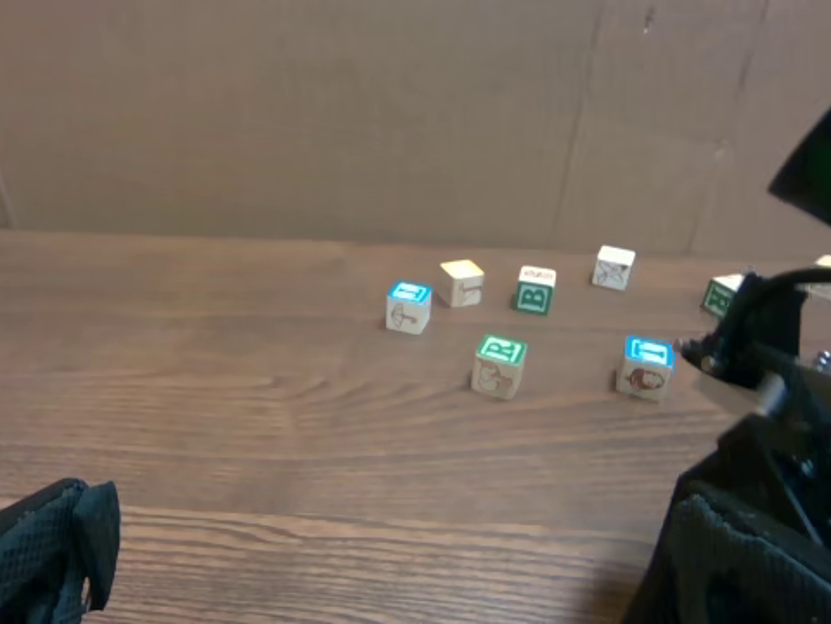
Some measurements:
> Width of the pale cube at x=411, y=295 please.
(A) 67 millimeters
(B) 36 millimeters
(B) 36 millimeters
> What's the distance to the pale cube at x=411, y=295 from the camera position?
(A) 212 millimeters
(B) 452 millimeters
(C) 99 millimeters
(B) 452 millimeters
